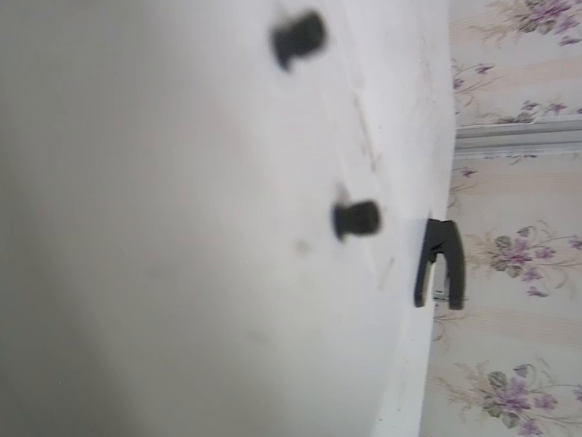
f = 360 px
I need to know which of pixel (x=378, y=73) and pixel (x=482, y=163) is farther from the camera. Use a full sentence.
As for pixel (x=378, y=73) and pixel (x=482, y=163), the farther away is pixel (x=482, y=163).

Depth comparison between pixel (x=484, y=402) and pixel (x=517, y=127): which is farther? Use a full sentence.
As for pixel (x=484, y=402) and pixel (x=517, y=127), the farther away is pixel (x=517, y=127).

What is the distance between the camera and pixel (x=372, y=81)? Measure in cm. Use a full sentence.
Seen from the camera, pixel (x=372, y=81) lies at a depth of 25.6 cm.

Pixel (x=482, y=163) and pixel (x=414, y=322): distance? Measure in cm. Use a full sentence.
distance from pixel (x=482, y=163) to pixel (x=414, y=322) is roughly 44.7 cm

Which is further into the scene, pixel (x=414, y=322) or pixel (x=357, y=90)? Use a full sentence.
Comparing pixel (x=414, y=322) with pixel (x=357, y=90), the object at greater depth is pixel (x=414, y=322).

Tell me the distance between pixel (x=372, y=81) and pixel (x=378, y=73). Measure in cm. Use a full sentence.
distance from pixel (x=372, y=81) to pixel (x=378, y=73) is roughly 1.8 cm

